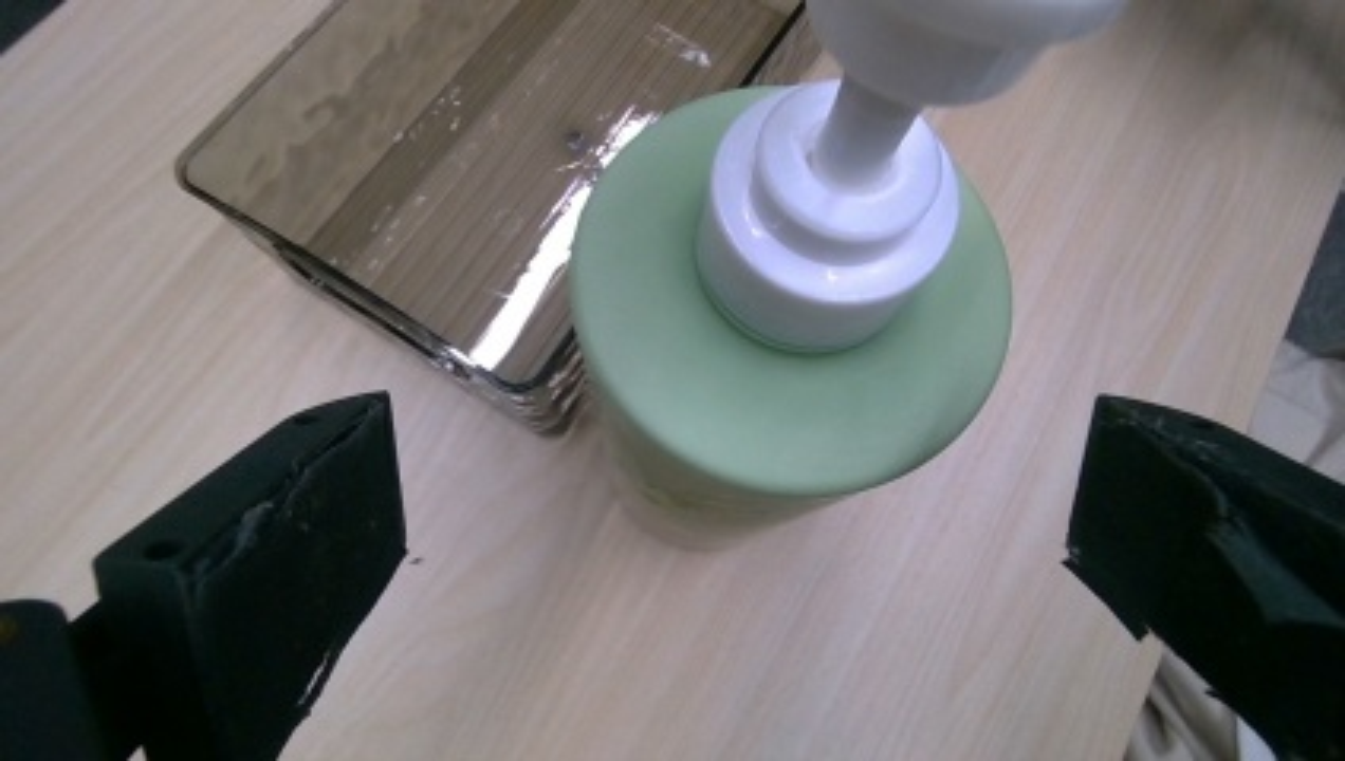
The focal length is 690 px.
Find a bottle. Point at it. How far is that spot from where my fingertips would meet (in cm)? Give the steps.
Where the fingertips would meet: pixel (731, 426), depth ≈ 11.4 cm
Bottle: pixel (791, 299), depth ≈ 9.5 cm
Ahead = object depth - fingertip depth = 9.5 - 11.4 = -1.9 cm
Right of the fingertips ≈ 0.7 cm
Down from the fingertips ≈ -1.9 cm
Total distance = sqrt(ahead^2 + right^2 + down^2) = sqrt((-1.9)^2 + 0.7^2 + (-1.9)^2) = 2.8 cm
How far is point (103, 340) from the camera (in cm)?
30.3
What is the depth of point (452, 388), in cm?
30.2
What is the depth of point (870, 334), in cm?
10.9
